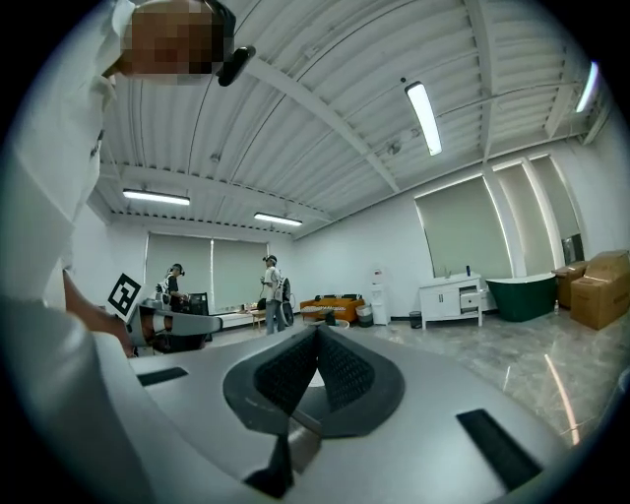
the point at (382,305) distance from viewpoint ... 2.86 m.
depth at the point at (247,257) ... 4.40 m.
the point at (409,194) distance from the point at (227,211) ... 4.24 m.
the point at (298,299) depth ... 5.14 m.
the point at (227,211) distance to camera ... 3.18 m.
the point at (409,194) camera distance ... 2.91 m.
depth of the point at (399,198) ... 3.06 m.
